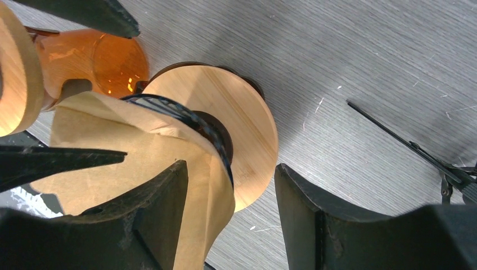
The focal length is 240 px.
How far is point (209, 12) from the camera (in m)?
0.248
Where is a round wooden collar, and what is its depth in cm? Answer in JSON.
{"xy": [202, 86], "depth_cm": 17.2}
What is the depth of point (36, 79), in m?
0.160
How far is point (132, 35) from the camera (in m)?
0.134
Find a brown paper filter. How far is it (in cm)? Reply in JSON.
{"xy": [98, 122], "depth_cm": 12.1}
